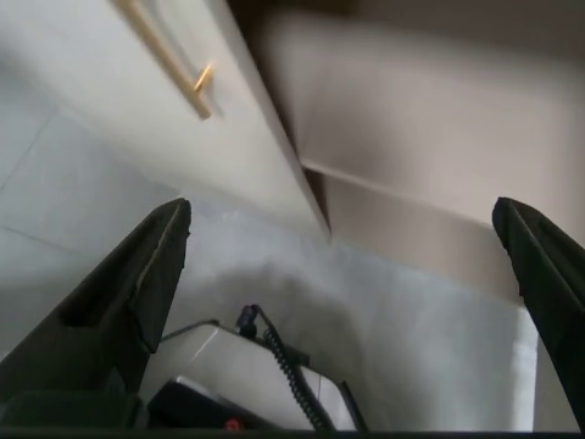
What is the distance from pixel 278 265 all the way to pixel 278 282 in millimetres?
37

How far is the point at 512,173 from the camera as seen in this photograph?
43.9 cm

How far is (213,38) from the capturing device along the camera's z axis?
262mm

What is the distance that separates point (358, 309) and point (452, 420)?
257 mm

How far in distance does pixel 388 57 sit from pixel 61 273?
0.676 meters

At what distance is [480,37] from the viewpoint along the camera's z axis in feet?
1.680

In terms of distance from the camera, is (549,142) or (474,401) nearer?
(549,142)

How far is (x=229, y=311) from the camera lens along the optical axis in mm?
892

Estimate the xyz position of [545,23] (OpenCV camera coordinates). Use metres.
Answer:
(0.321, -0.249, 0.492)

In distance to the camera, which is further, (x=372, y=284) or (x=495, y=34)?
(x=372, y=284)

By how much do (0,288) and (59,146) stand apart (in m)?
0.246

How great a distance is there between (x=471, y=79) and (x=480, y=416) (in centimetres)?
57.2

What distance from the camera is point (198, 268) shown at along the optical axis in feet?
3.078

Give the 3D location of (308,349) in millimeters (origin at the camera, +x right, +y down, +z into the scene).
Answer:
(35, 265, 820)

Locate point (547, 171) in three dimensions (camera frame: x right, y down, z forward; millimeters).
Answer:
(283, -53, 430)

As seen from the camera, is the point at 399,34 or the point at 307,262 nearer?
the point at 399,34

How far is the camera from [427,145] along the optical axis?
478mm

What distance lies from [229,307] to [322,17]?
1.994 ft

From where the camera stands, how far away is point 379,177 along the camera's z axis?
479mm

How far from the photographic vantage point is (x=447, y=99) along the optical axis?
0.492 metres

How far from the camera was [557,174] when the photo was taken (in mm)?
426
